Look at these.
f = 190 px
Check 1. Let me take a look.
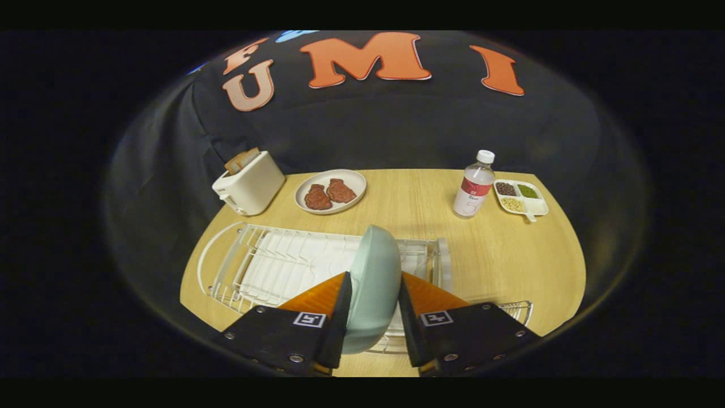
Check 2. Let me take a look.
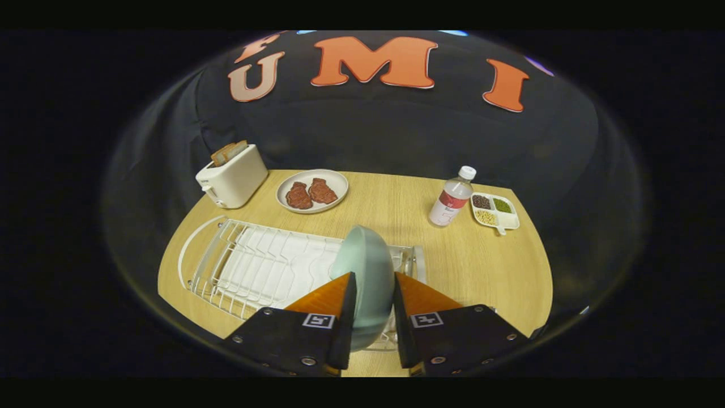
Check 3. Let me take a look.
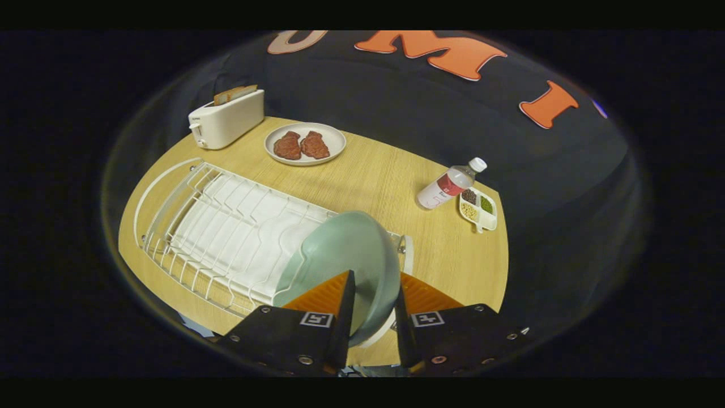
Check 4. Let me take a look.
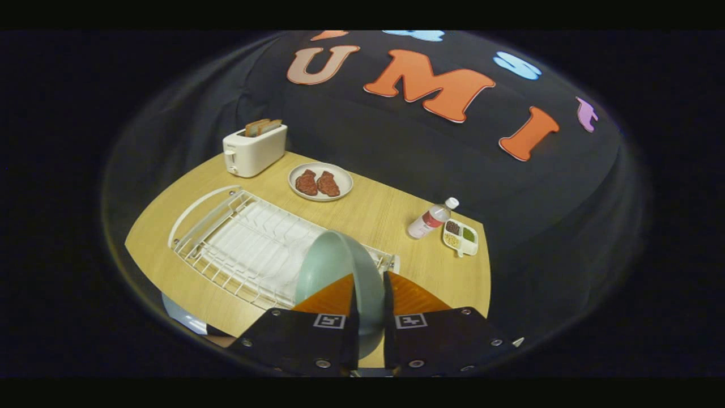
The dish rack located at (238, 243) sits 34.2cm from the camera.
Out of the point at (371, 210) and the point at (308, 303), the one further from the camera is the point at (371, 210).
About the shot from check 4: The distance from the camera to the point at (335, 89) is 44.3cm.
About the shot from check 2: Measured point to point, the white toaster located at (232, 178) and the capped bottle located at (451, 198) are 50.9cm apart.
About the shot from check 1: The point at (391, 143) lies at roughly 48.4cm from the camera.
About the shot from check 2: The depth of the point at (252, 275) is 30.9cm.
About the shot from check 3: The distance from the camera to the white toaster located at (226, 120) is 27.1cm.
